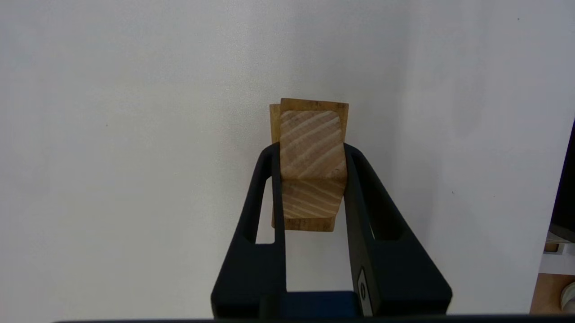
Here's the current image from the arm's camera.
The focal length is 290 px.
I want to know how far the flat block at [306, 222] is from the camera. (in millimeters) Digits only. 127
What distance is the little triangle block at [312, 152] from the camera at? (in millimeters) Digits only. 109
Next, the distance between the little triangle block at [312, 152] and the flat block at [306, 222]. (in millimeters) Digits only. 35
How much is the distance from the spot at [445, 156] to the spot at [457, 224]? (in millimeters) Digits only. 45
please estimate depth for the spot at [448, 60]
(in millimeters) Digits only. 159
